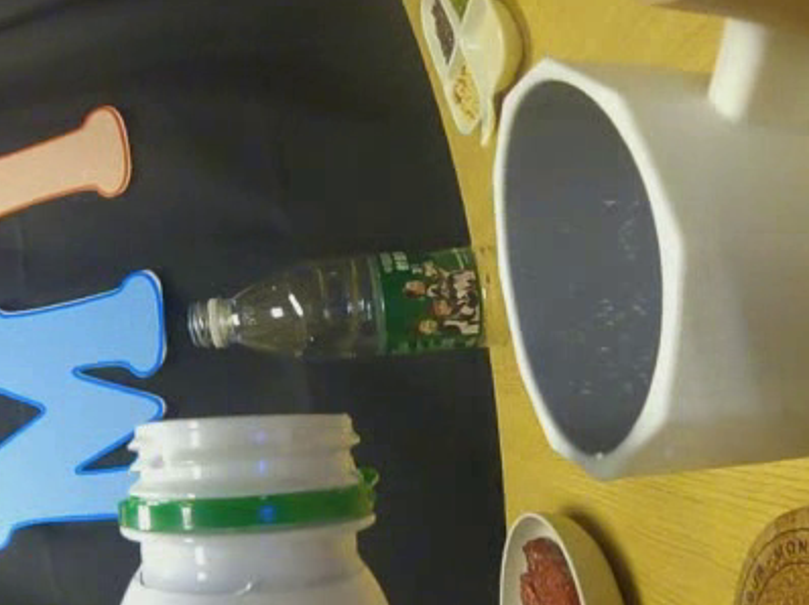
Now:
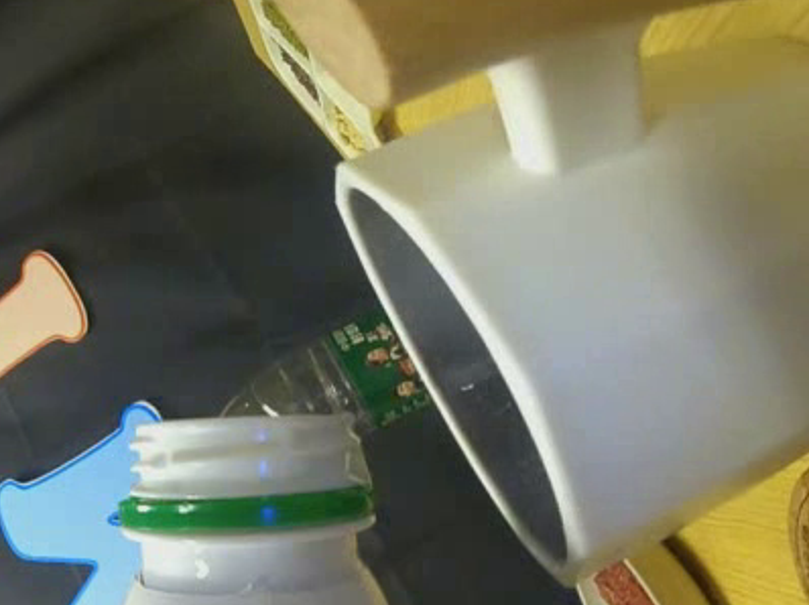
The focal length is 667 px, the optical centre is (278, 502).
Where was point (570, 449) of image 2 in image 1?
[691, 330]
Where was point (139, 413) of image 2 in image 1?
[143, 282]
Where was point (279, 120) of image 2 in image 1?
[389, 65]
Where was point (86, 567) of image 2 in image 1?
[34, 409]
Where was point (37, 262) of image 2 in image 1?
[103, 116]
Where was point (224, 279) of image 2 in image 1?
[282, 184]
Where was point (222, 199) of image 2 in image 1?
[315, 112]
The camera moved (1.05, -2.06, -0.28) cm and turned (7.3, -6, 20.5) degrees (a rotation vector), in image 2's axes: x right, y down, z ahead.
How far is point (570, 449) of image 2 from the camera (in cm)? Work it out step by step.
In image 1: (691, 330)
Lens distortion: too large to triangulate
Estimated depth ~ 5.8 cm
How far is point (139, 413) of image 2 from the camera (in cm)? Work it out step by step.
In image 1: (143, 282)
Lens distortion: too large to triangulate
Estimated depth ~ 81.6 cm
